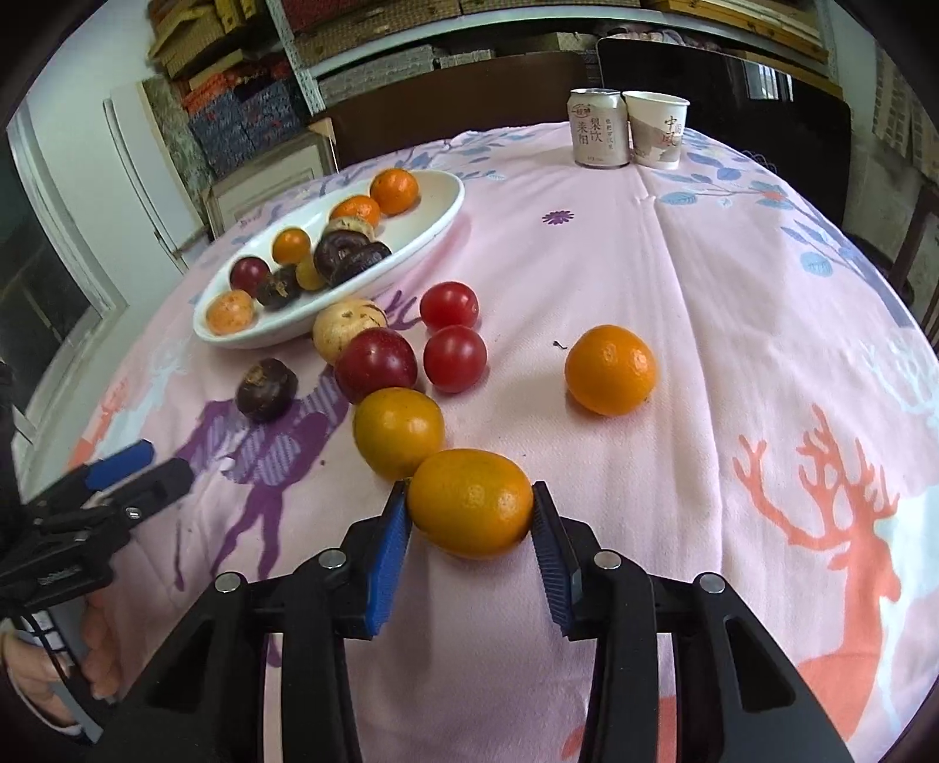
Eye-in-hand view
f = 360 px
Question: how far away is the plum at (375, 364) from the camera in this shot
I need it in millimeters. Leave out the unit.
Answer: 150

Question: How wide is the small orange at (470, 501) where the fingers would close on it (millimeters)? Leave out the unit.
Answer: 38

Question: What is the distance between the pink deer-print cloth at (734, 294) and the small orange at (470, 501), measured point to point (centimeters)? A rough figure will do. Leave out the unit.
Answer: 19

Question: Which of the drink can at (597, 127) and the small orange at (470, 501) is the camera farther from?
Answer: drink can

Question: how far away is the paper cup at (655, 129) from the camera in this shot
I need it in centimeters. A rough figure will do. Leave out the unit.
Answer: 25

